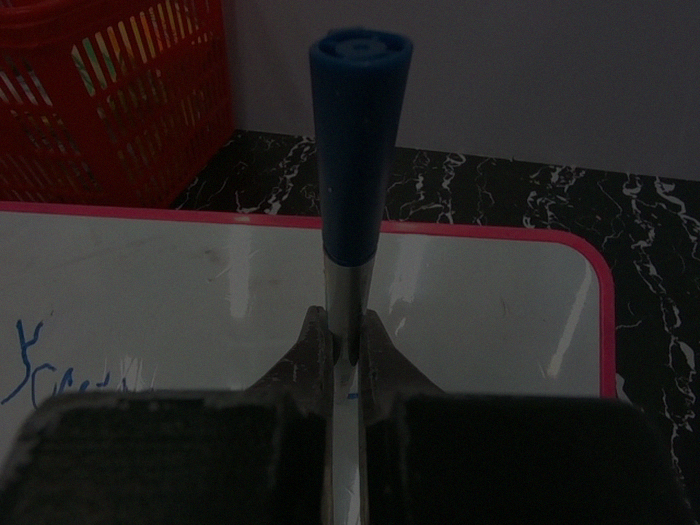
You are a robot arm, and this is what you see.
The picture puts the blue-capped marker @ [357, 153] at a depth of 0.06 m.
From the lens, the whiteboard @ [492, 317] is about 0.20 m away.
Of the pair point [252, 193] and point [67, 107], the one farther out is point [252, 193].
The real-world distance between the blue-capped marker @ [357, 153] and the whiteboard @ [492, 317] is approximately 0.16 m.
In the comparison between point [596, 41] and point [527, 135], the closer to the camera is point [596, 41].
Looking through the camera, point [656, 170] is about 0.53 m away.
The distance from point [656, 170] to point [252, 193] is 0.51 m.
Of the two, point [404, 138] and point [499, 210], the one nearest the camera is point [499, 210].
